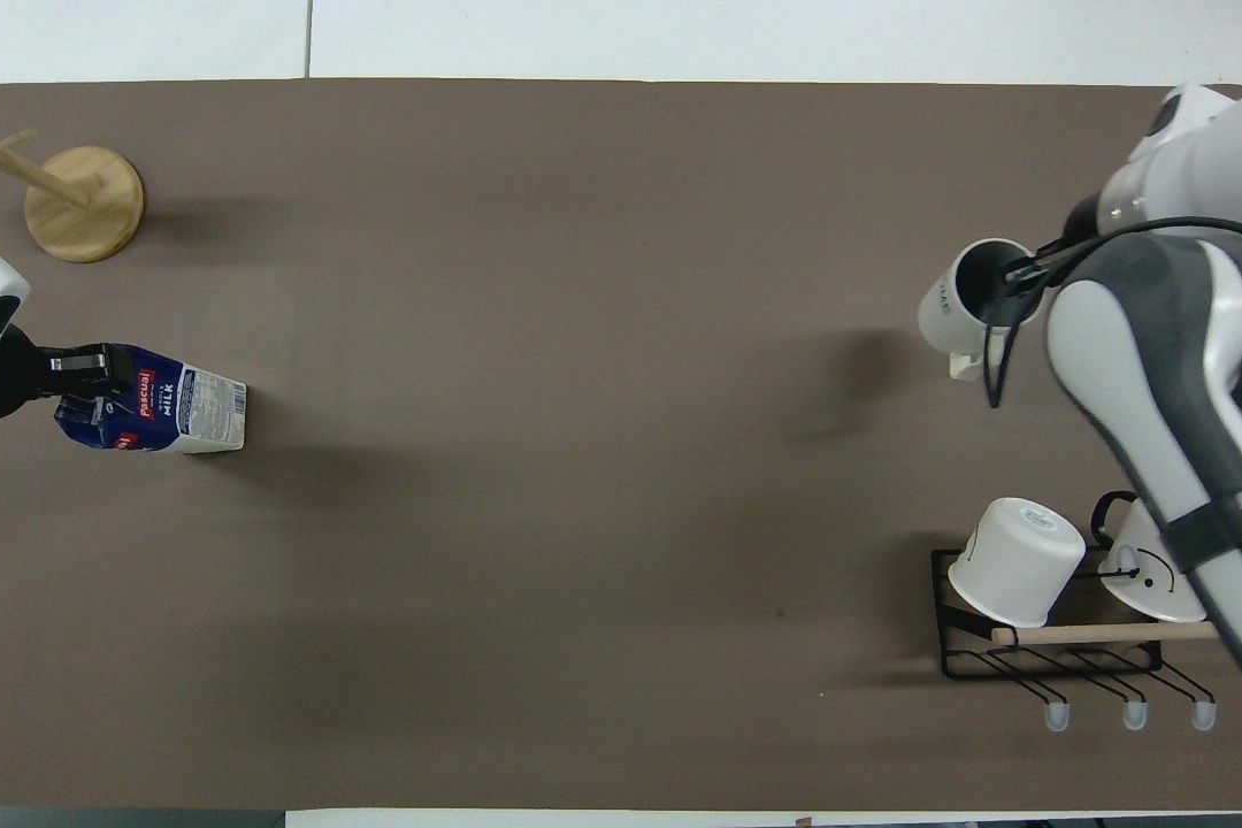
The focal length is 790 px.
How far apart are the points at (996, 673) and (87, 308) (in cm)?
105.6
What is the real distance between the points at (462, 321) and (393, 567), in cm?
27.7
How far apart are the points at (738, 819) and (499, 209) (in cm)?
70.1
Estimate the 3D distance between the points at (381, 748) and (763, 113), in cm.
80.3
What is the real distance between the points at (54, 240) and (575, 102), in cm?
59.8
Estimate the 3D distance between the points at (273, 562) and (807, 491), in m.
0.576
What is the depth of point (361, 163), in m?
0.887
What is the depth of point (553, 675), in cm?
82.9
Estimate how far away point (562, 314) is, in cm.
87.2
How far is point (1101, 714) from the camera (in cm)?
81.9
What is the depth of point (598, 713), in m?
0.819
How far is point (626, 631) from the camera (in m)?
0.837
